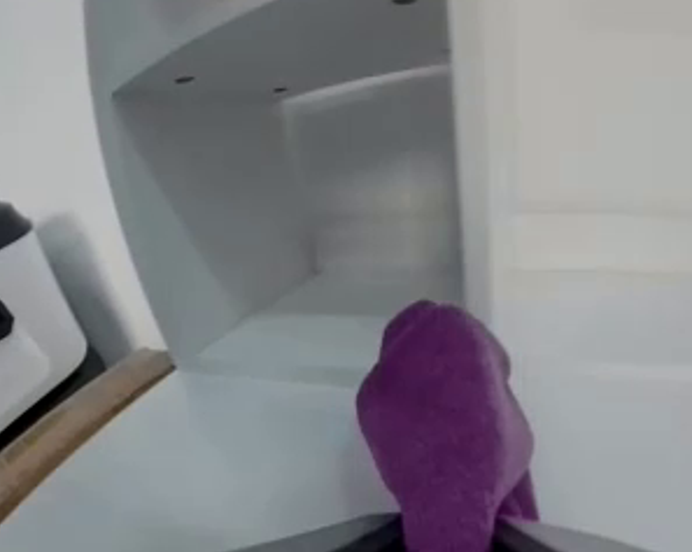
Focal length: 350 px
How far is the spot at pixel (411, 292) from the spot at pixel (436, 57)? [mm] I'd say 236 mm.
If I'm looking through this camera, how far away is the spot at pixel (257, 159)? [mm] Maybe 405 mm.
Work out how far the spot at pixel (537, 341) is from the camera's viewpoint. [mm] Looks like 223 mm.
